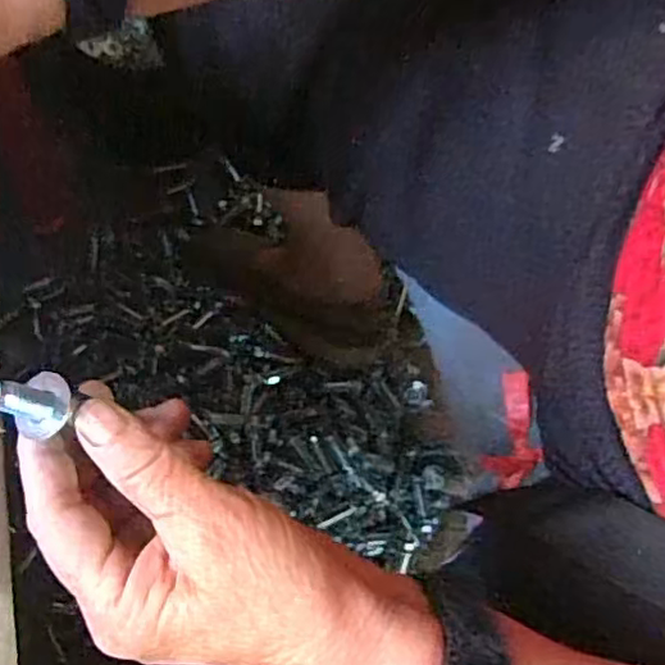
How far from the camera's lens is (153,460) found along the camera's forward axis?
0.21 meters

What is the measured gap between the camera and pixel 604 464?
0.35 metres

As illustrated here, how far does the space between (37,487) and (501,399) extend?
11.92 inches

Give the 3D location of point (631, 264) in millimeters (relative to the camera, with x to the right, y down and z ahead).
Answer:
(117, -23, 342)

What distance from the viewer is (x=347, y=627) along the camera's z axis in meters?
0.20

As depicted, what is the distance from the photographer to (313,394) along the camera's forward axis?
0.68 metres

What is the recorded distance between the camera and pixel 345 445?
649 millimetres

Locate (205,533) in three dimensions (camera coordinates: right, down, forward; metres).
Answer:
(-0.037, 0.058, 0.197)

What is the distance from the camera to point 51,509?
0.664 ft

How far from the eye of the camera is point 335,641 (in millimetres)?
204

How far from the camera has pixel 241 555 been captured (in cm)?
19.8

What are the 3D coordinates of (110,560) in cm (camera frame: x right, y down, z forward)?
(-6.6, 6.8, 20.0)

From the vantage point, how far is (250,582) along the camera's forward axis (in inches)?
7.77
